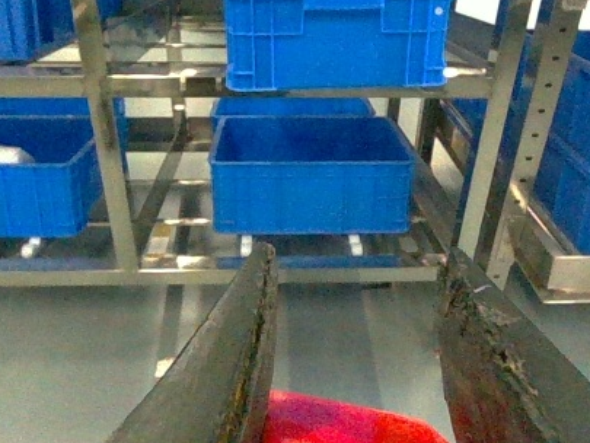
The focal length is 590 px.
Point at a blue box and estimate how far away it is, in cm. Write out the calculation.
Location: (321, 13)
Endpoints: (226, 16), (447, 16)
Size in pixels = 447 - 226 = 221 px
Real size: about 30.6 cm
Depth = focal length * real size / size in pixels = 590 * 30.6 / 221 = 81.7 cm
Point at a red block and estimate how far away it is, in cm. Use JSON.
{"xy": [313, 436], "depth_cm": 8.1}
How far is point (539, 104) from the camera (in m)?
1.02
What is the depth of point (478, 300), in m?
0.08
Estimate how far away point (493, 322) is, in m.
0.08
